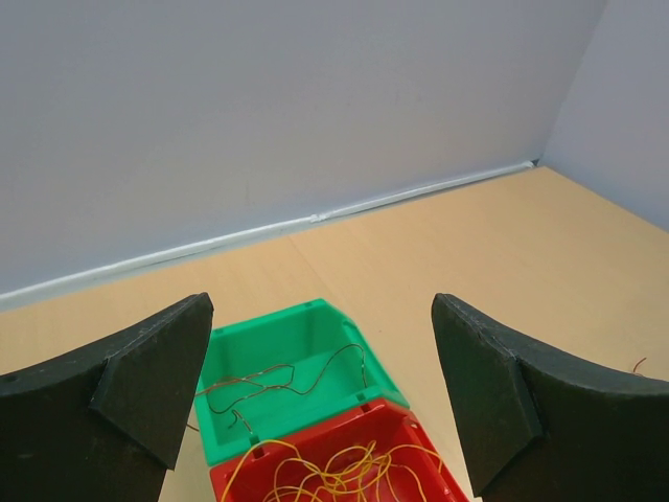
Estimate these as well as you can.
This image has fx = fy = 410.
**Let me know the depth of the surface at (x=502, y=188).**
~77.9cm

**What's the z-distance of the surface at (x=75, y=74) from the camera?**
~40.5cm

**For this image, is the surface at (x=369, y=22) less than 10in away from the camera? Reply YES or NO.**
NO

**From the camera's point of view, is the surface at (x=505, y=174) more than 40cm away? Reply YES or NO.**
YES

